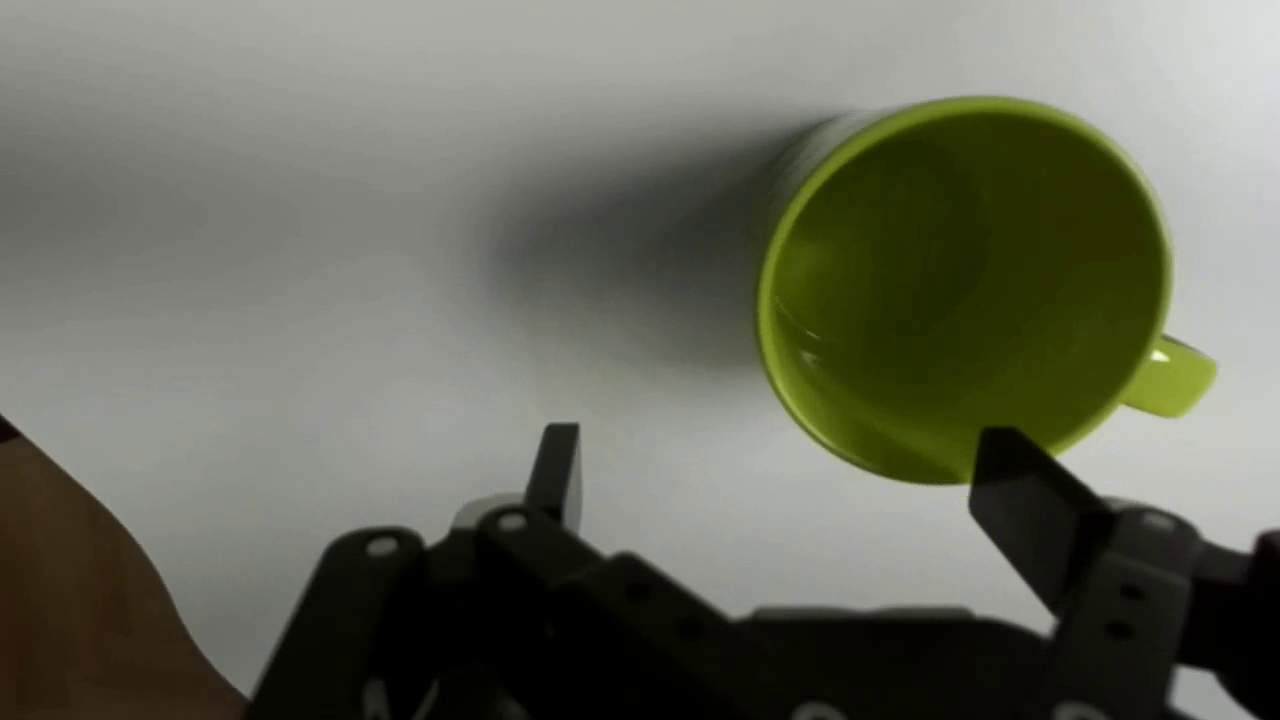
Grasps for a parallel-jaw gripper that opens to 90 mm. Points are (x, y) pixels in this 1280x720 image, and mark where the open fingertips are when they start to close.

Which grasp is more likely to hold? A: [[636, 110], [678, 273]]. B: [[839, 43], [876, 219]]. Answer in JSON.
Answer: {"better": "B", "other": "misses"}

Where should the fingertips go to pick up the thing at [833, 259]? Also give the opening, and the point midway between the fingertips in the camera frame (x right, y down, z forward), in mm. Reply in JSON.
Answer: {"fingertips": [[742, 360], [998, 80]], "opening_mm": 90, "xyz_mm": [55, -34, 185]}

